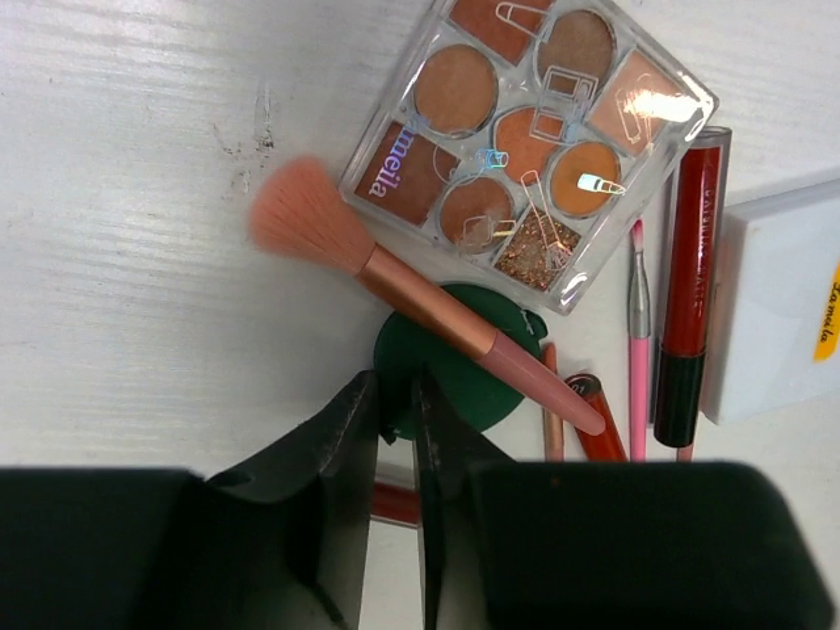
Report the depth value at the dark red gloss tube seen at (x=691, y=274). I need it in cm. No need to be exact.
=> around 15 cm
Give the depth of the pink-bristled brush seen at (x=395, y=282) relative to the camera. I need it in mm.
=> around 119 mm
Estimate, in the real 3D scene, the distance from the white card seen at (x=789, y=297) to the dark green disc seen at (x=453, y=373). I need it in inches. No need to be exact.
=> around 4 in
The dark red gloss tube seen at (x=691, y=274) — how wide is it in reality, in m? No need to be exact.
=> around 0.01 m
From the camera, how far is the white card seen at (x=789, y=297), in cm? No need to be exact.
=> around 15 cm
